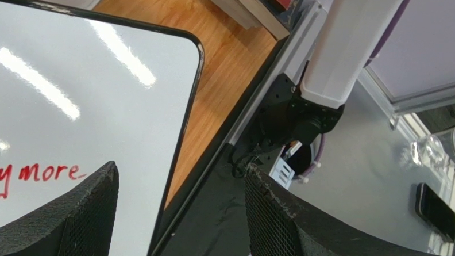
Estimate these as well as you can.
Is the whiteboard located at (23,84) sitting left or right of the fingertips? left
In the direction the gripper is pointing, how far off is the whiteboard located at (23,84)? 10.8 cm
